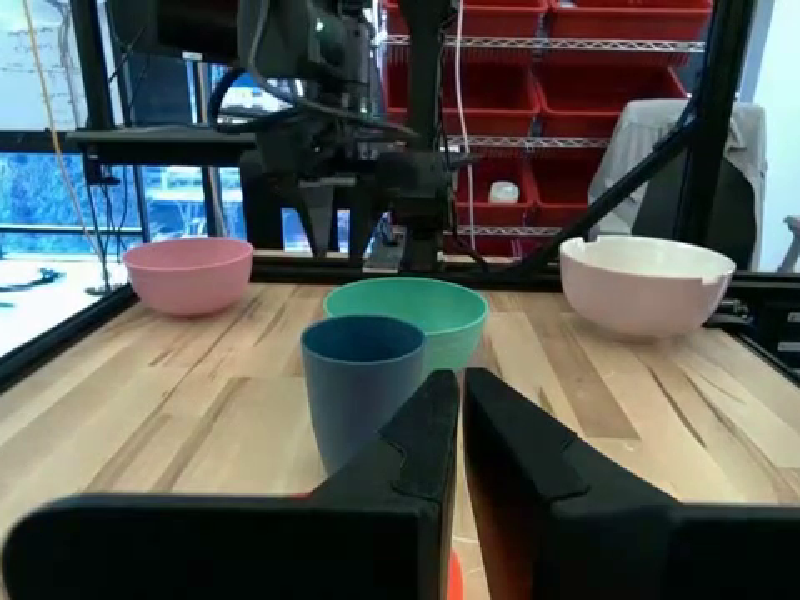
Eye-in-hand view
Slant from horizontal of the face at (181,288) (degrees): 72
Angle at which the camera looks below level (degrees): 20
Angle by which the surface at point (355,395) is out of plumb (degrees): 8
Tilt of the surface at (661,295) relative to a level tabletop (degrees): 72
